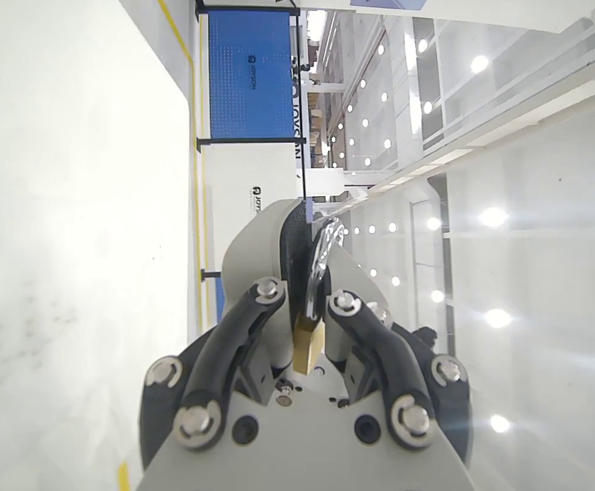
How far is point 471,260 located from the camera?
472.1cm

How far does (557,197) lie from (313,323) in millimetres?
4546

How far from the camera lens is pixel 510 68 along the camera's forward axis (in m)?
3.73

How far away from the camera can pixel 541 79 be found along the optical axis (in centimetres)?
313.1

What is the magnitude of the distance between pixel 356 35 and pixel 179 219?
8337 mm

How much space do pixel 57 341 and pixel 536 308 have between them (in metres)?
4.85

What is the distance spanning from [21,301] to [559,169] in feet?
15.32

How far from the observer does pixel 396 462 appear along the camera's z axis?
7.3cm

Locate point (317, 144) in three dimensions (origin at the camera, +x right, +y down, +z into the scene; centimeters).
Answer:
(59.4, -301.0, 846.7)

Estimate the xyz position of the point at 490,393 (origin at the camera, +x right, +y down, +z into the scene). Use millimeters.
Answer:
(3206, 2472, 4623)

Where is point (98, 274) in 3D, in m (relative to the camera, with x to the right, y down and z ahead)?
(-0.227, 0.033, 0.338)

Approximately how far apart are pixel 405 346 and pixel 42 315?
0.30 m

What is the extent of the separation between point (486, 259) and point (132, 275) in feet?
16.91

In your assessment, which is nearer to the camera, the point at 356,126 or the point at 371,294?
the point at 371,294

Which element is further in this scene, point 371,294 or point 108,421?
point 108,421

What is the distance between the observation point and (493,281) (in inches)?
168.98

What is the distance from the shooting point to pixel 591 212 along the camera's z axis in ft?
9.39

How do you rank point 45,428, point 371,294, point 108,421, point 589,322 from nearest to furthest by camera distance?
point 371,294 → point 45,428 → point 108,421 → point 589,322

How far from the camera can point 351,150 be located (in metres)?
7.71

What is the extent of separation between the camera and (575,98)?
2.55m

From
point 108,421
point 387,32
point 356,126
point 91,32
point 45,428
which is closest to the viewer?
point 45,428

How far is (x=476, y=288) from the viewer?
15.284 feet

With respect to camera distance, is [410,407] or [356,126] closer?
[410,407]
